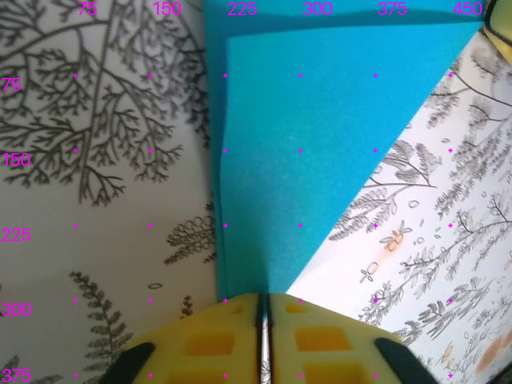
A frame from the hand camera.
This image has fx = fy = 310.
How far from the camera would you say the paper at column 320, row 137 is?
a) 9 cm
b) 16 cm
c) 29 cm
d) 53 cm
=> a) 9 cm
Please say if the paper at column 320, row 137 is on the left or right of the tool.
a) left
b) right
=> b) right
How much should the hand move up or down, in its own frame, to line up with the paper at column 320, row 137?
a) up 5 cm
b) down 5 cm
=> a) up 5 cm
